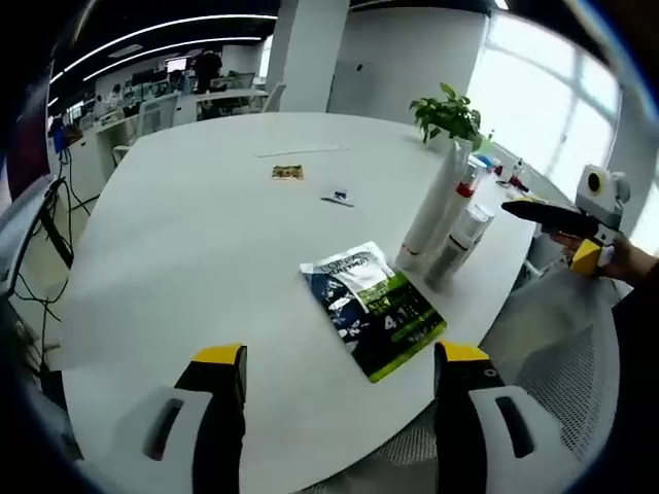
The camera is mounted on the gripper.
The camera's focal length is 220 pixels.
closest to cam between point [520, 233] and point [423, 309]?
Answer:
point [423, 309]
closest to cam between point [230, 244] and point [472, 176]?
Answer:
point [472, 176]
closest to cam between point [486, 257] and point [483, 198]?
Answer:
point [486, 257]
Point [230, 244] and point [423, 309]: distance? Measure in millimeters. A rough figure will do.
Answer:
~264 mm
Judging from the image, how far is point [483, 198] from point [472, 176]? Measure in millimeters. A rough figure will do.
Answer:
~518 mm
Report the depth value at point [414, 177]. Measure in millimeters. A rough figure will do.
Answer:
~562 mm
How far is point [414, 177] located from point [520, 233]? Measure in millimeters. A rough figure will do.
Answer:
~394 mm
